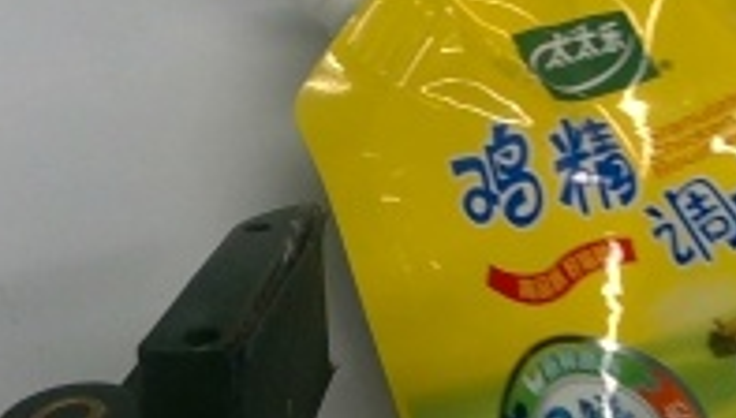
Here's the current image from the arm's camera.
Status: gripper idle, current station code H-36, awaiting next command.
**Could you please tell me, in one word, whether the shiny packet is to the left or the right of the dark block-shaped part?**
Right

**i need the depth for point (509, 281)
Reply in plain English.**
Along the camera's viewing axis, point (509, 281) is 14.9cm out.

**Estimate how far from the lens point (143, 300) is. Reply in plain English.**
As far as I can tell, point (143, 300) is 15.3cm from the camera.

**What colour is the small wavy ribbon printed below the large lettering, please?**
Red

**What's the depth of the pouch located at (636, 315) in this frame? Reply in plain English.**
Seen from the camera, the pouch located at (636, 315) lies at a depth of 15.3cm.

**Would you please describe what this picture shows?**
A shiny packet with Chinese lettering lies on a pale surface, with a dark block-shaped part with holes at the lower left.

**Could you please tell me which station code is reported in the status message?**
H-36

